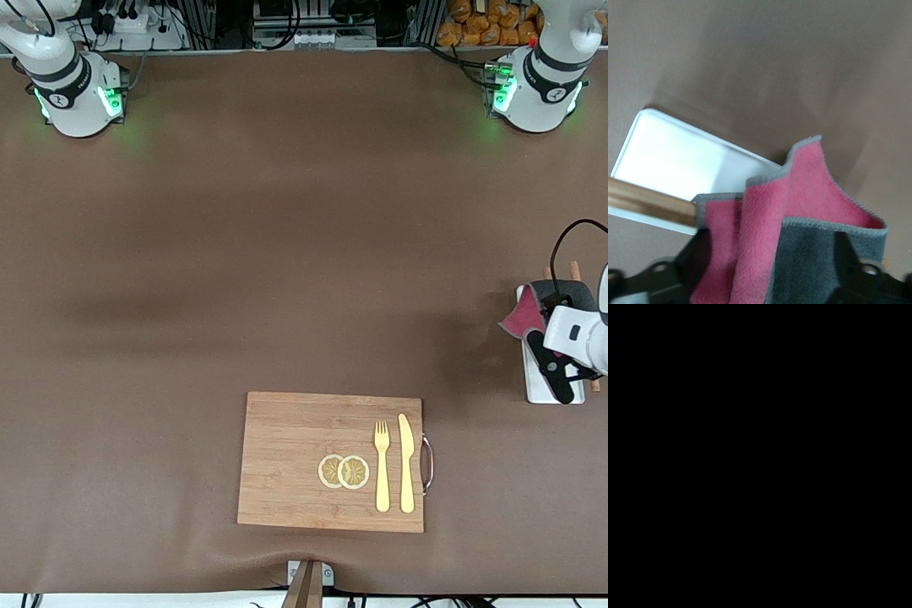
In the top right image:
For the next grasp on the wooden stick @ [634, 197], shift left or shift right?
Going by the photo, left.

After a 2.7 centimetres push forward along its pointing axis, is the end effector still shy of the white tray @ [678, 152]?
yes

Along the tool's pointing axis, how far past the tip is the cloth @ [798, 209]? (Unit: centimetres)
The cloth @ [798, 209] is 2.6 centimetres ahead.

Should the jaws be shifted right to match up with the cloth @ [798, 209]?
yes

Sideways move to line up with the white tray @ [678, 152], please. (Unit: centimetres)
8.9 centimetres left, approximately.

